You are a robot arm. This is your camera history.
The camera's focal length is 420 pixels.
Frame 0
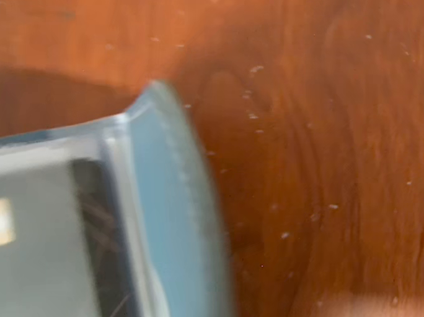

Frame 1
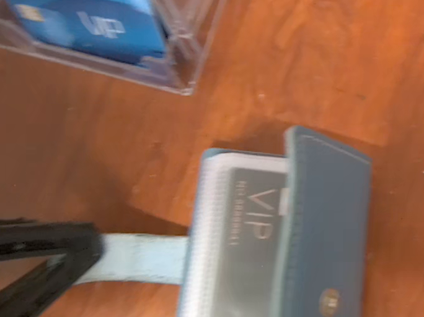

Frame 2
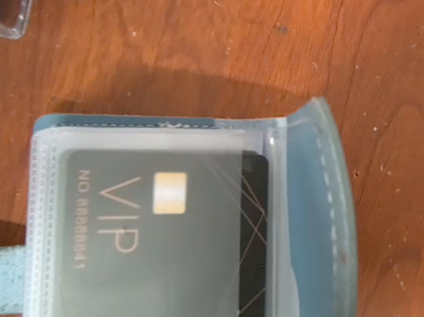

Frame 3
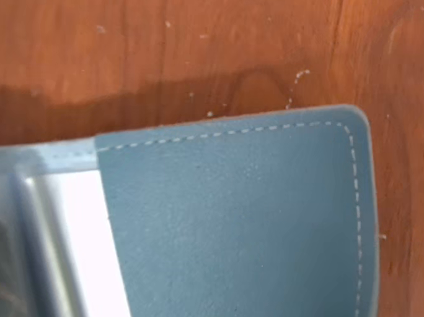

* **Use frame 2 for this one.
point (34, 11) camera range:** 0.172 m
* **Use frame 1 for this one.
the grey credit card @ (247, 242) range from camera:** 0.182 m
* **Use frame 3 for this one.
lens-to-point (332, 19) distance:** 0.101 m
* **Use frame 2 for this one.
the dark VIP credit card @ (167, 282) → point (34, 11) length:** 0.105 m
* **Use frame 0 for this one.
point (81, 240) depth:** 0.140 m
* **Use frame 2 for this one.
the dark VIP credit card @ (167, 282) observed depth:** 0.127 m
